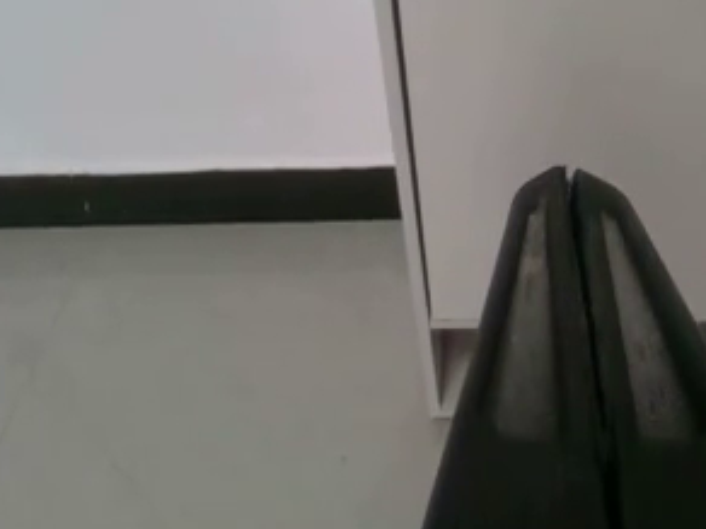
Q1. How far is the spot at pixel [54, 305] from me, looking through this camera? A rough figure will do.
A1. about 84 centimetres

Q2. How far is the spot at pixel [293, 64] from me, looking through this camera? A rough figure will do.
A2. about 74 centimetres

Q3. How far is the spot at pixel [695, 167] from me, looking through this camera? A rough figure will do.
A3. about 45 centimetres

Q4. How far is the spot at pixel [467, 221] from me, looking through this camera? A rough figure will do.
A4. about 49 centimetres

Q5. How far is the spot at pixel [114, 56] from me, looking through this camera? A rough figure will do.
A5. about 76 centimetres

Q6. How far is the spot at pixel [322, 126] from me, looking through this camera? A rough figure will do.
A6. about 79 centimetres

